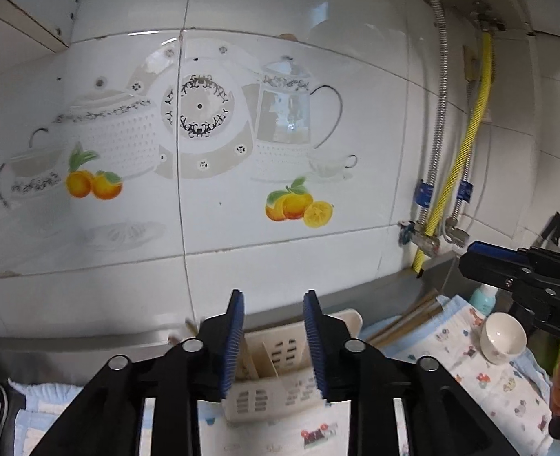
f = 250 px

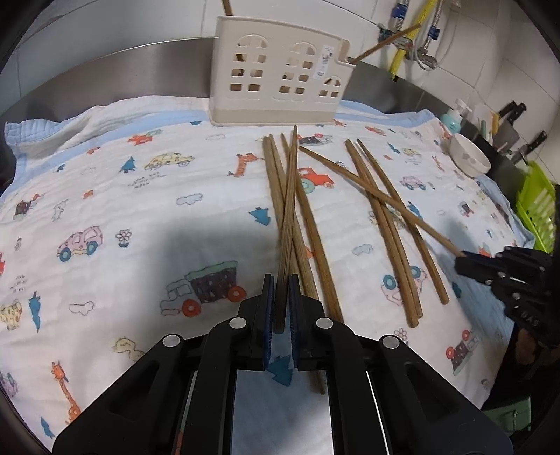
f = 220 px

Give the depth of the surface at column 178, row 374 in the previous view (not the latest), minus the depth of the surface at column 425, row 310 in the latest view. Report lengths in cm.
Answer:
-7.2 cm.
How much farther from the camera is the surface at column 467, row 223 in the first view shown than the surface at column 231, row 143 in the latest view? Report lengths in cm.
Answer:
30.7 cm.
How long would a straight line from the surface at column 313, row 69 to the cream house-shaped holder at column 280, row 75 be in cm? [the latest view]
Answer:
4.5 cm.
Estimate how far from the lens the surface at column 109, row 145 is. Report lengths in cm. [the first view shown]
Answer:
19.5 cm.
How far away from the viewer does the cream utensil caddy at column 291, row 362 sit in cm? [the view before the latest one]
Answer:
32.2 cm.
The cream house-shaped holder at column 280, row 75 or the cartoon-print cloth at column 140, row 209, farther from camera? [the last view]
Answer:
The cream house-shaped holder.
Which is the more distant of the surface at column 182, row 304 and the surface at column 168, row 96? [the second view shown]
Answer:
The surface at column 168, row 96.
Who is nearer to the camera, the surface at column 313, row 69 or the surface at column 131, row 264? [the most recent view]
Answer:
The surface at column 131, row 264.
